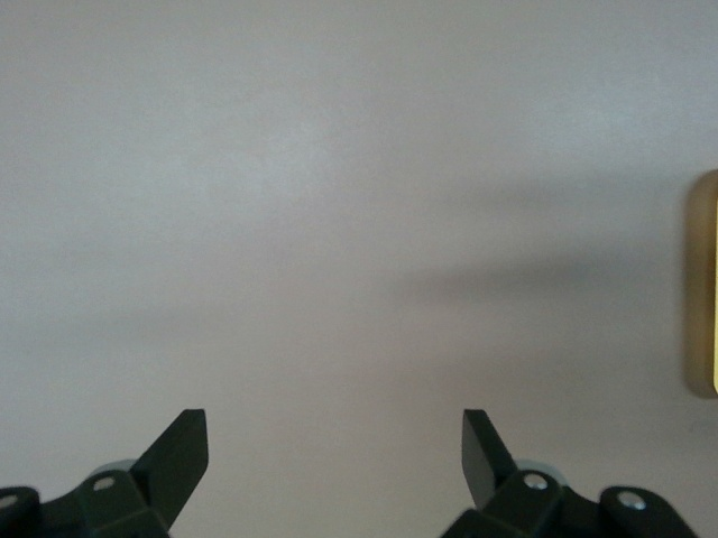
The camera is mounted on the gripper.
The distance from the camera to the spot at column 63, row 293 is 52.7 cm.
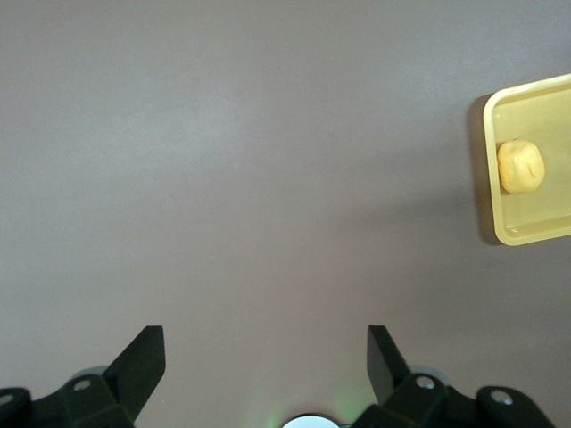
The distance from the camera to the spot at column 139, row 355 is 12.7 cm.
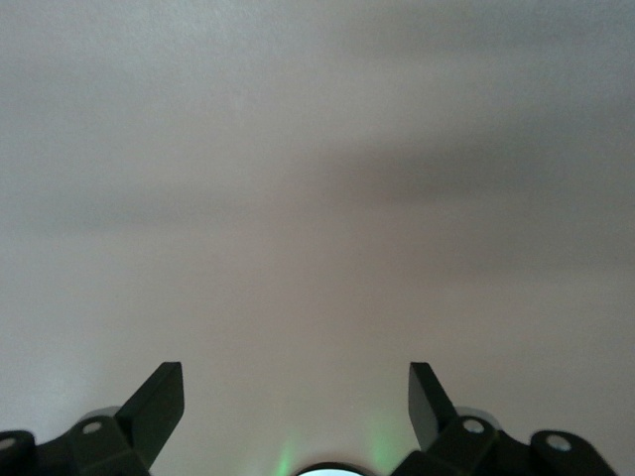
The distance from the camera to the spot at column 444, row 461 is 8.4 cm.
